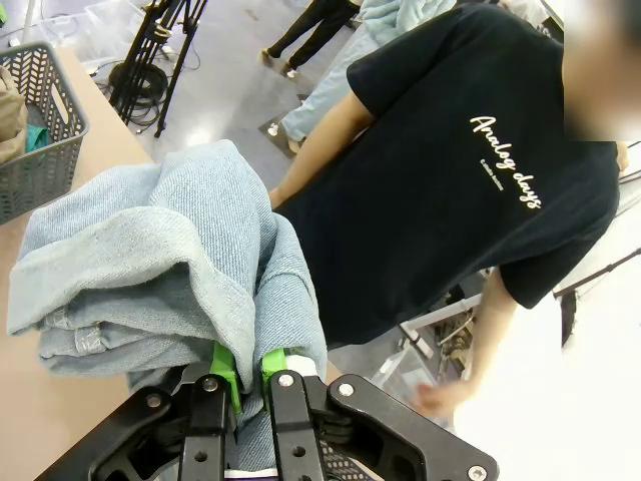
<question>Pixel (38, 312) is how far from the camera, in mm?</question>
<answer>About 99mm</answer>
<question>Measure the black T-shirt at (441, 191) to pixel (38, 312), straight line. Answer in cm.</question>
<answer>About 48cm</answer>
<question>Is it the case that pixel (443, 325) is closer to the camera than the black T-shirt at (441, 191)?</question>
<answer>No</answer>
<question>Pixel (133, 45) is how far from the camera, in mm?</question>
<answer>About 1231mm</answer>
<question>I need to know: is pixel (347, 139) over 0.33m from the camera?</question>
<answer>Yes</answer>
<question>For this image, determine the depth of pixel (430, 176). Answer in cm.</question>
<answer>About 49cm</answer>
